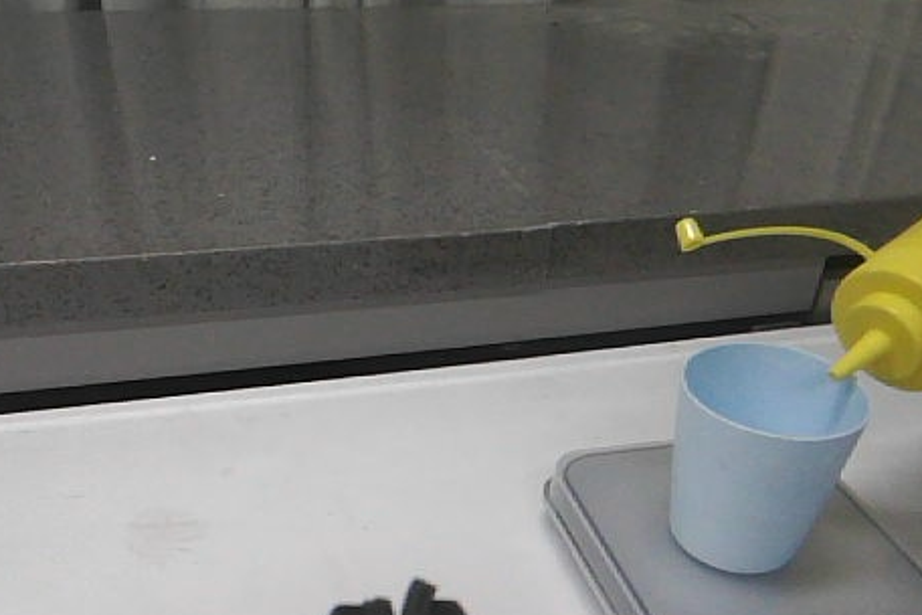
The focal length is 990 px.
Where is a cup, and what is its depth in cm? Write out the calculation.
Pixel: (759, 512)
Edge pixels: (750, 572), (782, 346)
Size in pixels = sqrt((782 - 750)^2 + (572 - 346)^2) = 228 px
Actual size: about 10.1 cm
Distance = focal length * actual size / size in pixels = 990 * 10.1 / 228 = 43.9 cm
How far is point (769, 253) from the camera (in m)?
0.666
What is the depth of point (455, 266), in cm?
60.8
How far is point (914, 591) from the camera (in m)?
0.438
